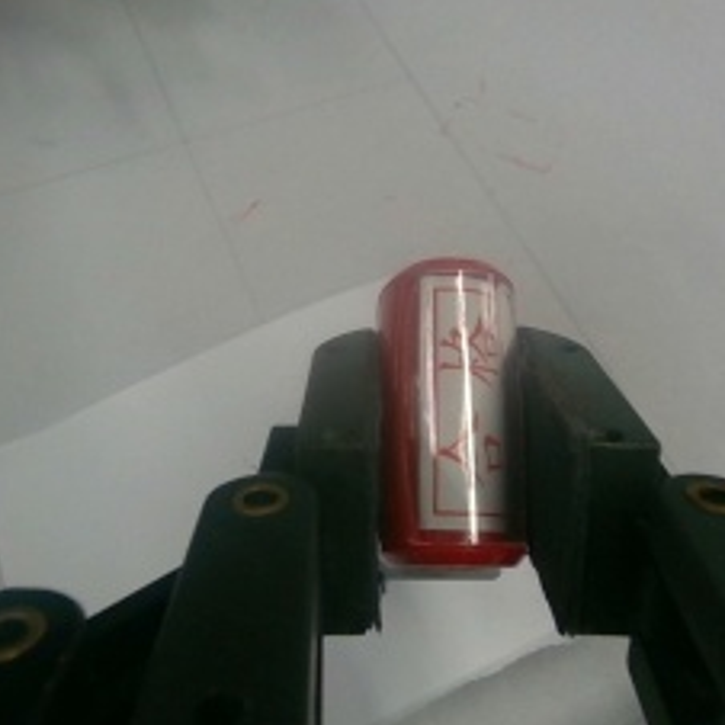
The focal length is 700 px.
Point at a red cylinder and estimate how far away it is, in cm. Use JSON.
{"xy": [447, 328], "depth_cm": 9.4}
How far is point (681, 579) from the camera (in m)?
0.063
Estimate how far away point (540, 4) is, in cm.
30.1
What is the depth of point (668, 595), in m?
0.068
